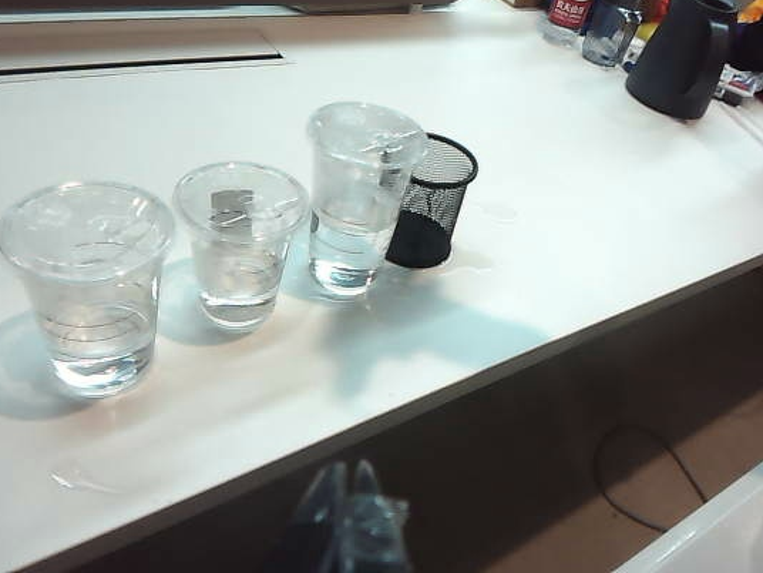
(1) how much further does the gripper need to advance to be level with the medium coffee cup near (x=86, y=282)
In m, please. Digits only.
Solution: 0.241
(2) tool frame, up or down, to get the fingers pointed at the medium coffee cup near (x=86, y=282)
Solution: down
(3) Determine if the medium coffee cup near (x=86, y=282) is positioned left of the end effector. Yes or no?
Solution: yes
